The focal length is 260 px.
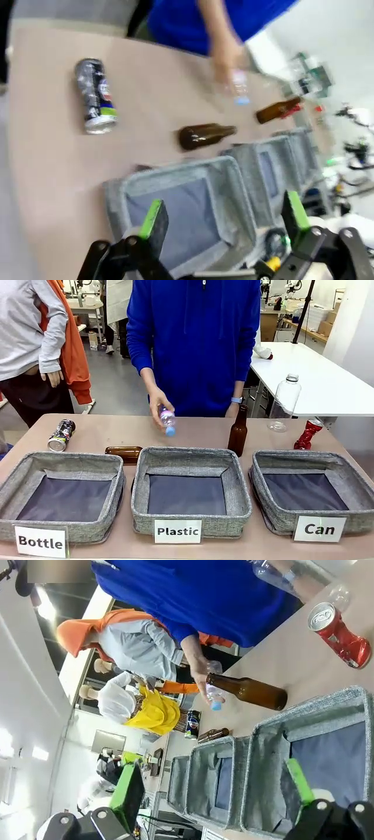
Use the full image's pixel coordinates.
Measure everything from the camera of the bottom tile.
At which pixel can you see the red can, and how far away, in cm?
(338, 635), 33.5 cm

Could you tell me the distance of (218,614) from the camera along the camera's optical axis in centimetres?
76.9

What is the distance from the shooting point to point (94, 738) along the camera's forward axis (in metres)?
5.827

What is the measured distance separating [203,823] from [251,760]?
27.5cm

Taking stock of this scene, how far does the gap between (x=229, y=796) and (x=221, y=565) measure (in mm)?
645

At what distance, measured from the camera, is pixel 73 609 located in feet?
18.581

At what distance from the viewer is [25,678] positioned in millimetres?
2936

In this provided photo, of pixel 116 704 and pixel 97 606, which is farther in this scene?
pixel 97 606

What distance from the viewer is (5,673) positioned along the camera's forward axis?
92.81 inches

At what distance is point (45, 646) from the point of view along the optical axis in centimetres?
337.2

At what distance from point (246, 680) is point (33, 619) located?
120.91 inches

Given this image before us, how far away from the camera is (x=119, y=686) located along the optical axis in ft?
8.850

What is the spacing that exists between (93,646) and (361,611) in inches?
58.01

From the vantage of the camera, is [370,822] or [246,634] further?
[246,634]

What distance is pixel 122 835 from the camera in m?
0.084

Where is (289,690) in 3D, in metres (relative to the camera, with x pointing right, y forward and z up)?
(0.237, 0.574, 0.022)

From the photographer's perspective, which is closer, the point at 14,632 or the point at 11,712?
the point at 14,632

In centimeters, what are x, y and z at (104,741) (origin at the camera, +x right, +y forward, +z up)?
(-193.8, 584.7, -95.2)
